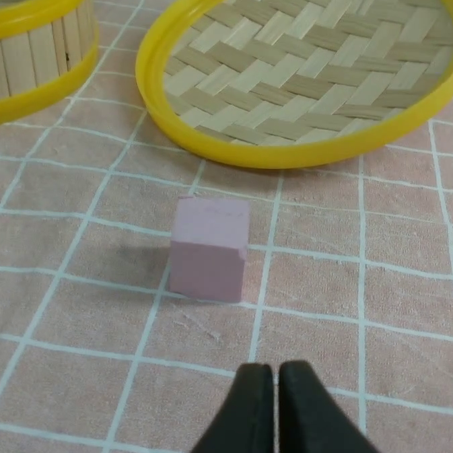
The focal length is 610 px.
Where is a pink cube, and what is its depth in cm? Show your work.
Location: (211, 223)
Opposite edges: (204, 299), (213, 198)
Size in the image = √((213 − 204)² + (299 − 198)²) = 101 px
Actual size ≈ 4.8 cm
Distance = focal length × actual size ÷ size in the image = 610 × 4.8 ÷ 101 = 29.0 cm
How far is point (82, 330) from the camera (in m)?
0.27
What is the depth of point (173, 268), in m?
0.28
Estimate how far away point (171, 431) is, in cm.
24.0
